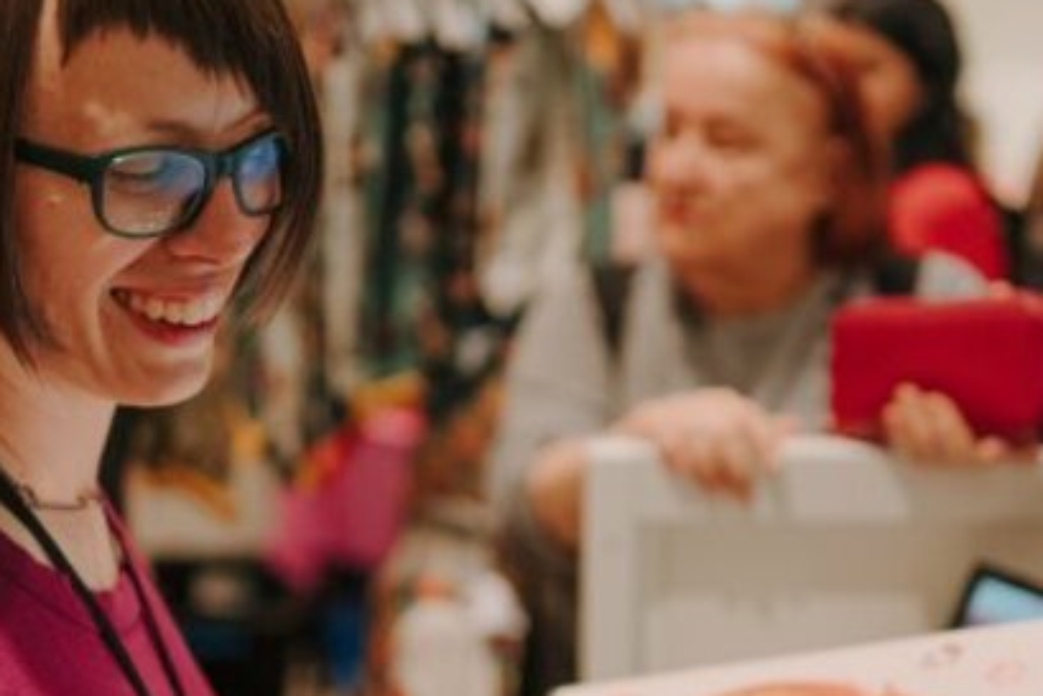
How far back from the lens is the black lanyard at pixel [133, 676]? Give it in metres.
1.725 metres
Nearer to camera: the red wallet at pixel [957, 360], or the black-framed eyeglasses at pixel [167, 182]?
the black-framed eyeglasses
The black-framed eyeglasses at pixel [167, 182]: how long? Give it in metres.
0.136 metres
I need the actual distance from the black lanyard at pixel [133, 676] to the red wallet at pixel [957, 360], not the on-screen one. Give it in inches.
29.7 inches
